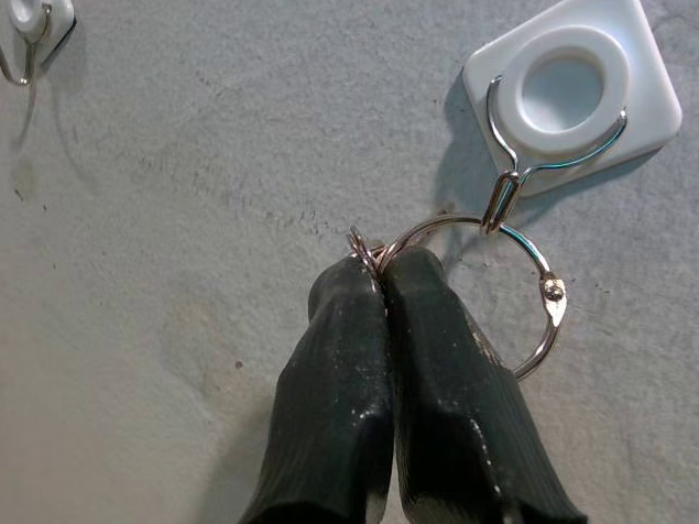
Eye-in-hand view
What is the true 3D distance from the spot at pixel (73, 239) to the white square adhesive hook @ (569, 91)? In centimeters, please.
22.4 cm
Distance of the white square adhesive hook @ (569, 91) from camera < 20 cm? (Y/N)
Y
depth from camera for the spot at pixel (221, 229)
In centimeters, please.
16.5 cm
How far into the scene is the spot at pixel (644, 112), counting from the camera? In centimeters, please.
9.2 cm
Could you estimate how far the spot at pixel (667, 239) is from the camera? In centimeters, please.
9.6 cm
